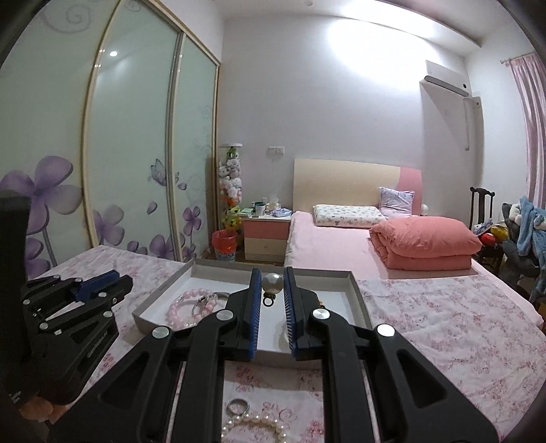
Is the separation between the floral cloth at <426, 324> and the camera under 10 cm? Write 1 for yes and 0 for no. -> 0
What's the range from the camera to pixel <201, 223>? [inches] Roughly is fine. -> The depth is 80 in.
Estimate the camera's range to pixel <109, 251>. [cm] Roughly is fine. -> Roughly 49 cm.
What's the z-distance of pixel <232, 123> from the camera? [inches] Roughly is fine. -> Estimated at 84 in.
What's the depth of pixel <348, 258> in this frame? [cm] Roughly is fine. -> 119 cm from the camera.
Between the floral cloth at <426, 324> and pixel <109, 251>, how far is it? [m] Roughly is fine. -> Best guess: 0.78 m.
